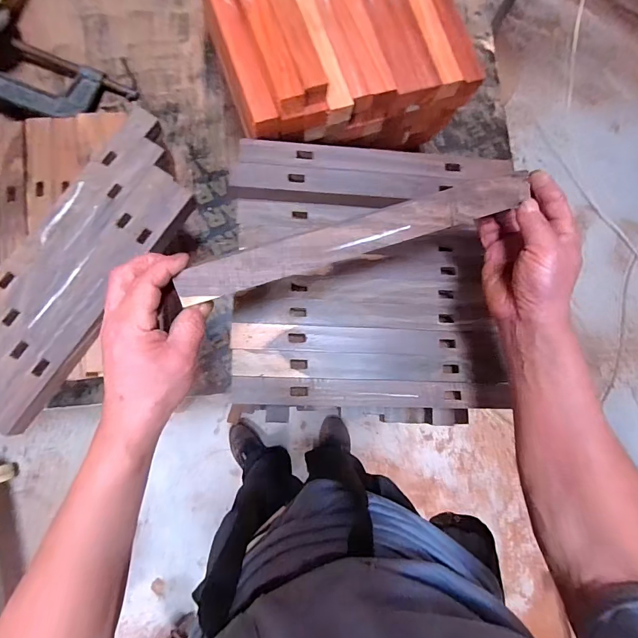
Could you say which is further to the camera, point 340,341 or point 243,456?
point 243,456

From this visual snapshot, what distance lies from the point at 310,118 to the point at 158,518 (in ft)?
4.132

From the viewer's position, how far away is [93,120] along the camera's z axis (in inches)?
19.30

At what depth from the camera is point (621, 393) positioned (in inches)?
56.41

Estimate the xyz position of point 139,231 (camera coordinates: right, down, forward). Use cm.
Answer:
(-20.6, -10.1, 44.6)

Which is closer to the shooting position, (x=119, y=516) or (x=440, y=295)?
(x=119, y=516)

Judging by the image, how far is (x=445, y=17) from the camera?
0.494 m

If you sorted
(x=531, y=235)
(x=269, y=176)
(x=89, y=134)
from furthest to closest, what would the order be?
1. (x=89, y=134)
2. (x=269, y=176)
3. (x=531, y=235)

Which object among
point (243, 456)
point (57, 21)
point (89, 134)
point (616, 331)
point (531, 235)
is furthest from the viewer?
point (616, 331)

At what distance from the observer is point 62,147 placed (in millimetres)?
484

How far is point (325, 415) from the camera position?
1297 millimetres

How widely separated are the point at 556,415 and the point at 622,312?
1.442m

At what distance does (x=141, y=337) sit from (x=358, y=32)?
454mm

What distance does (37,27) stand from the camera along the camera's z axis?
0.653 meters

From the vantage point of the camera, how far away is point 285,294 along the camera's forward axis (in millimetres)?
452

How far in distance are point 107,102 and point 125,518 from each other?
657mm

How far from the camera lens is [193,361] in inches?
12.27

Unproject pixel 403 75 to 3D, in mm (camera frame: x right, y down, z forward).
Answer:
(104, -301, 478)

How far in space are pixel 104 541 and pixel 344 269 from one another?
341 mm

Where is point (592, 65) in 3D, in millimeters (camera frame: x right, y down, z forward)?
(1083, -1005, 1536)

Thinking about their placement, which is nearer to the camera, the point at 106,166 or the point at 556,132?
the point at 106,166

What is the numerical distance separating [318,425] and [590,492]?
40.22 inches

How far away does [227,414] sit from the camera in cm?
125.2
